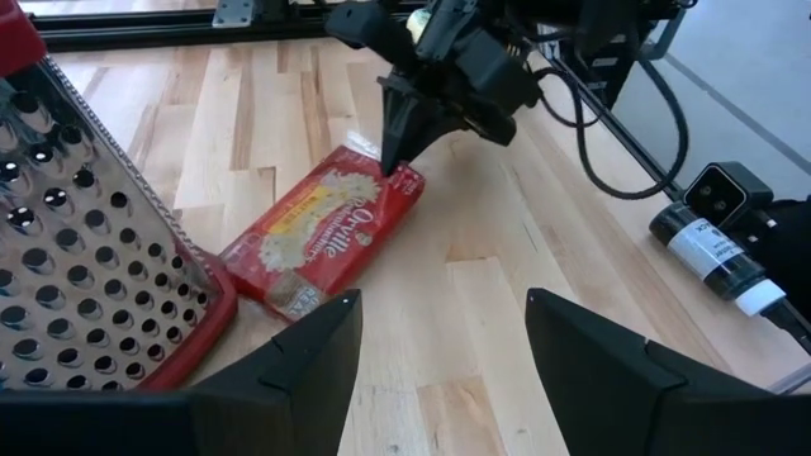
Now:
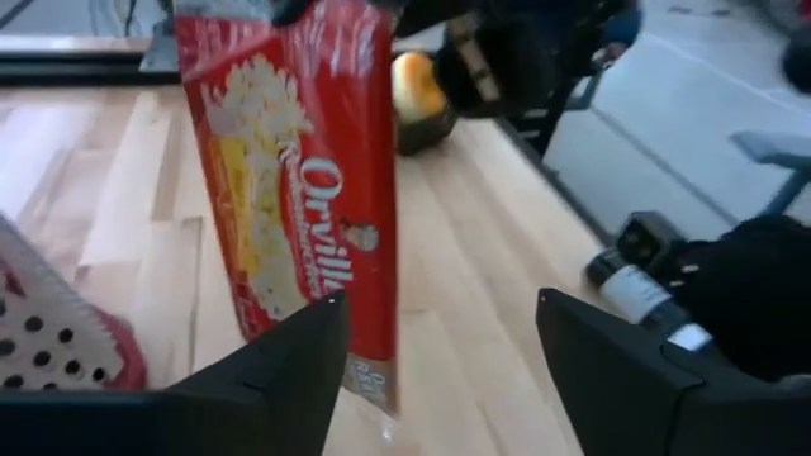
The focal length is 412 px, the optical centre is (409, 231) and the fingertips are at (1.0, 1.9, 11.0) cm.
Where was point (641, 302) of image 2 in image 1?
[712, 255]
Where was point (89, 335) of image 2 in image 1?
[193, 264]
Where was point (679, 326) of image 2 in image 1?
[751, 281]
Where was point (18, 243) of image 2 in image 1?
[134, 178]
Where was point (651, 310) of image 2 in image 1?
[723, 264]
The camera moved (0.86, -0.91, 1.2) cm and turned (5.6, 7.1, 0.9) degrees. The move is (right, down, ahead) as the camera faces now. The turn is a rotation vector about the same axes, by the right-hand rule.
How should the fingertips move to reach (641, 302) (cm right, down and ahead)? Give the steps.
In image 1: (712, 255)
Lens distortion: small
Corrected for the turn = (712, 255) rotated by (-5.6, -7.1, -0.9) degrees = (643, 288)
Disparity in y = 288 − 302 = -14 px
Pixels from centre = 288 − 231 = 57 px
Depth = (focal length × move down − pixels from centre × move ahead) / disparity = (412 × (-0.91) − 57 × 1.2) / (-14) = (-374.92 − 68.4) / (-14) = -443.32 / (-14) = 31.7 cm
Right of the camera ≈ 18.1 cm
Down from the camera ≈ 5.5 cm
From the fingertips = (right, down, depth) − fingertips = (18.1, 5.5, 31.7) − (1.0, 1.9, 11.0) = (17.1, 3.6, 20.7) cm
Would closing now pinch that exact spot? no
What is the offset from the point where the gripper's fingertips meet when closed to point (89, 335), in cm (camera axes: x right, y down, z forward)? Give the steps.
In image 1: (193, 264)
Lens distortion: small, but there's too little parallax to triangulate reliably
Depth by eye ≈ 20.6 cm
Right of the camera ≈ -16.2 cm
Down from the camera ≈ 5.2 cm
From the fingertips = (right, down, depth) − fingertips = (-16.2, 5.2, 20.6) − (1.0, 1.9, 11.0) = (-17.2, 3.3, 9.6) cm
Would closing now pinch that exact spot? no
